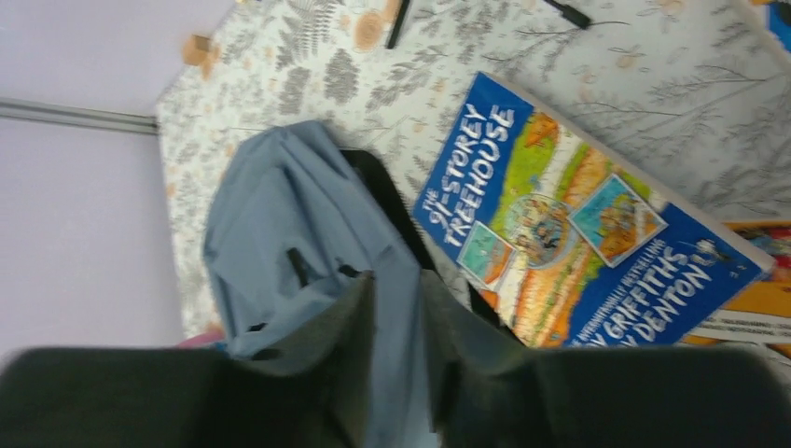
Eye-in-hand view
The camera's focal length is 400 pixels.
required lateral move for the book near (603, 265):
right
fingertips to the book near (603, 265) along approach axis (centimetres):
5.1
